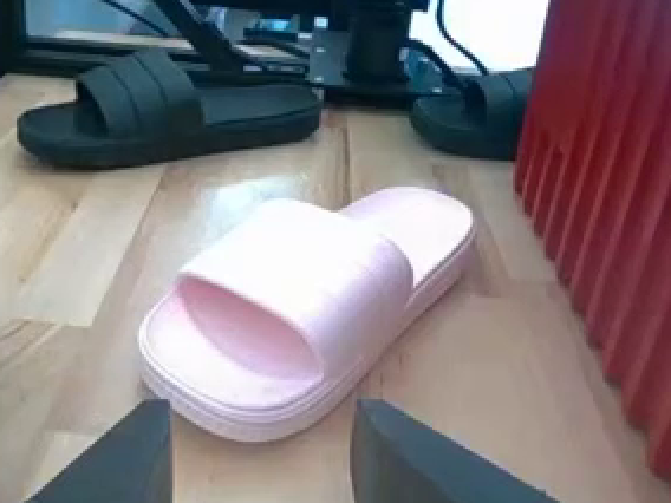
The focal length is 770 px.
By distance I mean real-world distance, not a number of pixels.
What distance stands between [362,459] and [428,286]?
32.6cm

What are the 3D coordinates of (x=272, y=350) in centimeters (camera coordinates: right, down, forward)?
(-2.9, 4.4, 33.7)

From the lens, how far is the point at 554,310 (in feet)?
1.51

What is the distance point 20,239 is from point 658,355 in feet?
1.13

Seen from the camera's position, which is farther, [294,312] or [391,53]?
[391,53]

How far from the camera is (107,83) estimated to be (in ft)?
1.83

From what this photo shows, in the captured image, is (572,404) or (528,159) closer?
(572,404)

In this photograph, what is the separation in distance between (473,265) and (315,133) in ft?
0.77

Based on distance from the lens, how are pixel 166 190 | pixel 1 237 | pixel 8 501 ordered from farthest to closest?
1. pixel 166 190
2. pixel 1 237
3. pixel 8 501

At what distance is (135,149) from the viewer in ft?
1.84

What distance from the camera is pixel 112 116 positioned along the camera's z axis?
1.783 ft

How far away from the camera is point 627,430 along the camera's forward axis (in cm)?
37.0

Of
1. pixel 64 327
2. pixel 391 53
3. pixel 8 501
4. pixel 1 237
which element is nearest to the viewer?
pixel 8 501

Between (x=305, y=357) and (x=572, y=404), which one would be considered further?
(x=572, y=404)

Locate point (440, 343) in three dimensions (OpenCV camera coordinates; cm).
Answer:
(5.2, 4.8, 41.4)

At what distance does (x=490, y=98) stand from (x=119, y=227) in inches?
13.25

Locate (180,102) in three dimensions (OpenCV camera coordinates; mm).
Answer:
(-117, -111, 569)

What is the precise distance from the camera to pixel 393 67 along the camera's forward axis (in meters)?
0.75

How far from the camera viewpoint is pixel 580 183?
456 millimetres

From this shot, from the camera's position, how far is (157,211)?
0.51 m

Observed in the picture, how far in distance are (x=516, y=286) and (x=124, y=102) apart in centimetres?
29.9

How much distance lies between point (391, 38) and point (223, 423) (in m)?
0.51

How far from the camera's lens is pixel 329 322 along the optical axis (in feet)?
1.10
